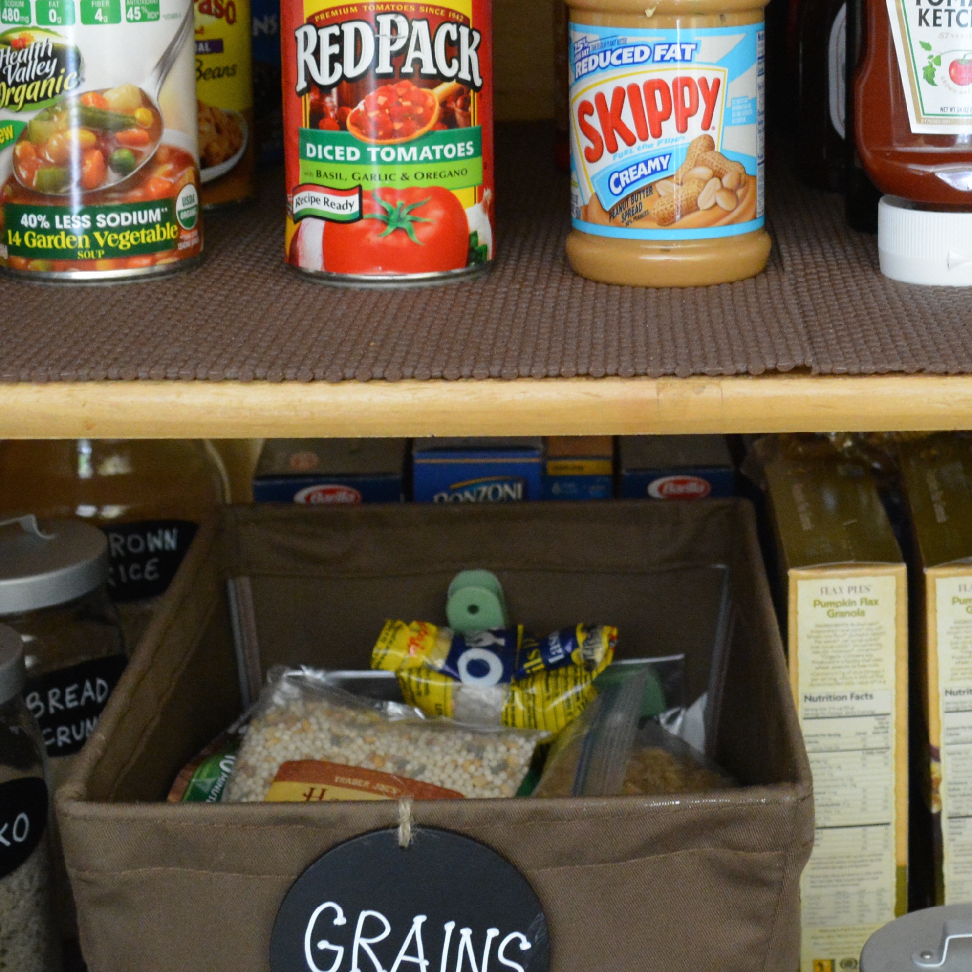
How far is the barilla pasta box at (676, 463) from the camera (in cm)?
117.5
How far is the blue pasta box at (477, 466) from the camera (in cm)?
116.9
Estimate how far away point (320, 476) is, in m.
1.170
